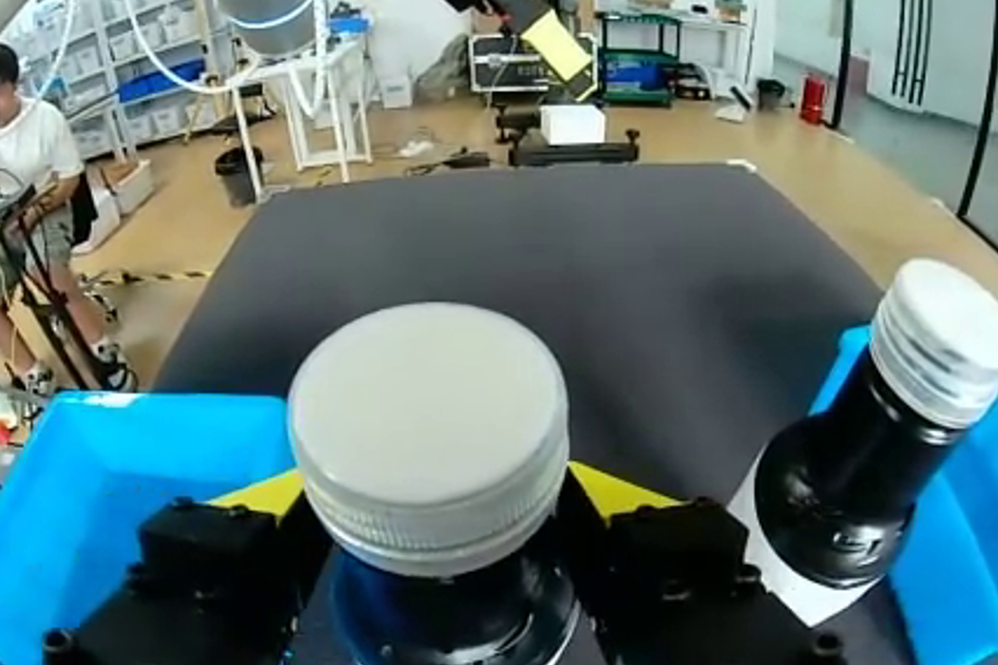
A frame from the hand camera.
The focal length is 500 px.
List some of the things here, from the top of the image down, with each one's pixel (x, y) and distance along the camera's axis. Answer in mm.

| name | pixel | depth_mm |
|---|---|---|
| white box | [397, 90] | 3692 |
| black trash can | [771, 92] | 3401 |
| red fire extinguisher | [811, 106] | 3255 |
| white storage bin | [167, 120] | 3510 |
| black trash can | [230, 167] | 2223 |
| white box | [134, 190] | 2498 |

